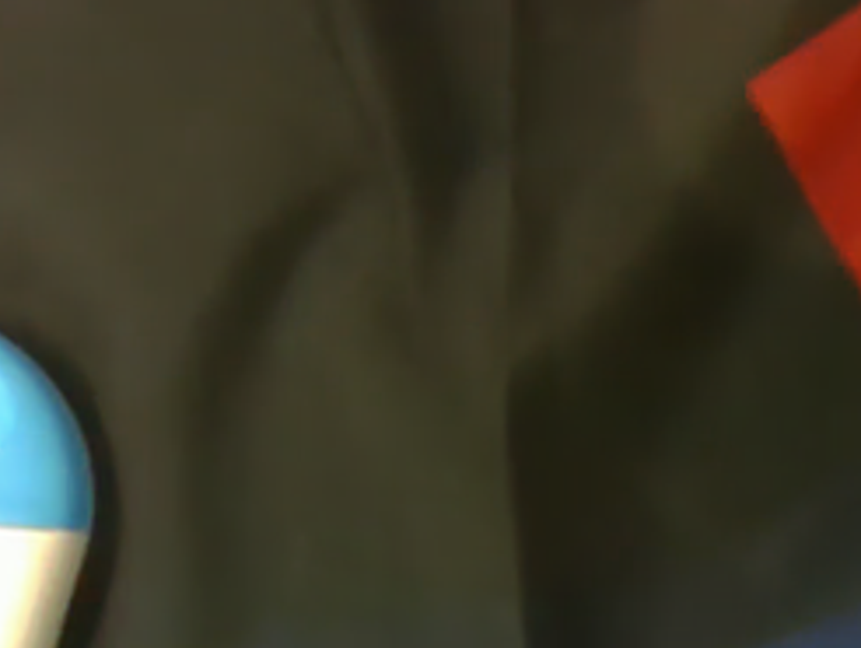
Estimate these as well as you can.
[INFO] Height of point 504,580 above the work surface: 0.000 m
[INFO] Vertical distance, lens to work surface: 0.412 m
